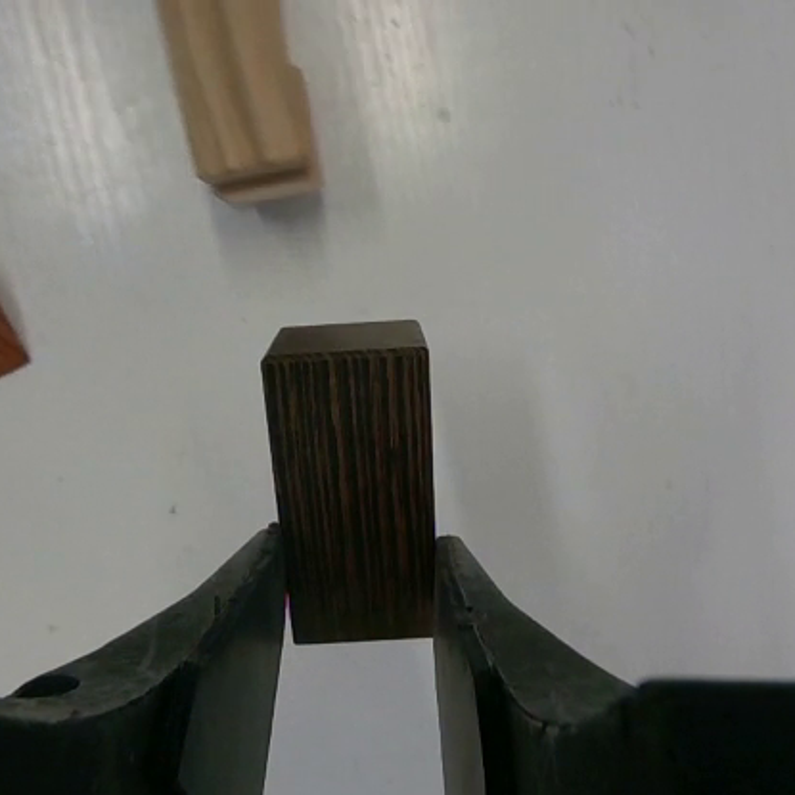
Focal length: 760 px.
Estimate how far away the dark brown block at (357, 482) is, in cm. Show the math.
Actual size ≈ 2.8 cm
Opposite edges: (277, 487), (432, 478)
Size in pixels = √((432 − 277)² + (487 − 478)²) = 155 px
Depth = focal length × actual size ÷ size in pixels = 760 × 2.8 ÷ 155 = 13.7 cm
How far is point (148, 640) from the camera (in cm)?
9.0
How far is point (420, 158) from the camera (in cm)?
25.2
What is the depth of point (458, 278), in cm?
26.2
